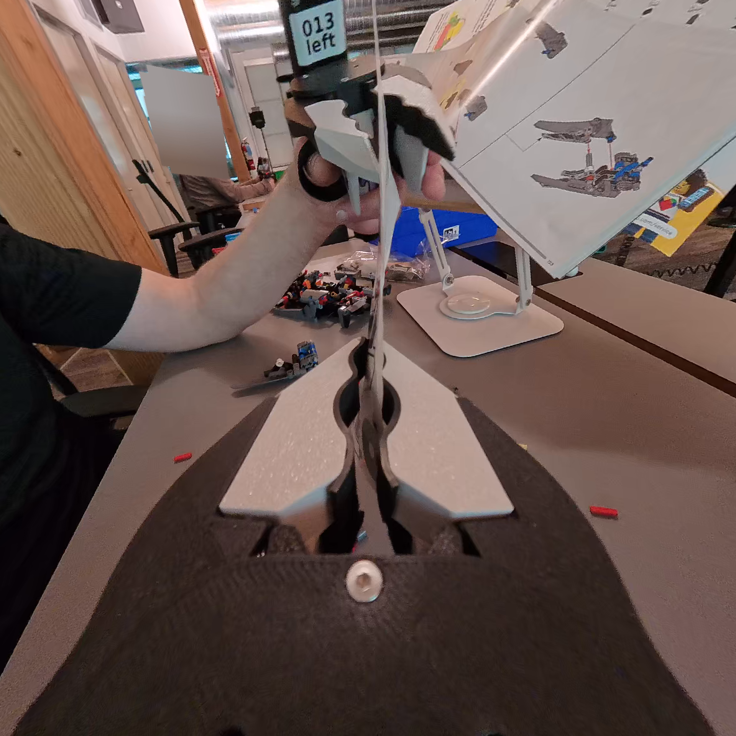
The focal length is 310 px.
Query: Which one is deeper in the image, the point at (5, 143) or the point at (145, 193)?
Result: The point at (145, 193).
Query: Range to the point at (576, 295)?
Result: Approximately 47 cm.
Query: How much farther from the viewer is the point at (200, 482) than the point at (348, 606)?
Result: Approximately 2 cm.
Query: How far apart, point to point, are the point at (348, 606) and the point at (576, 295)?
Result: Approximately 55 cm.
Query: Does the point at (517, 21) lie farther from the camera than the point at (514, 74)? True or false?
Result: True.
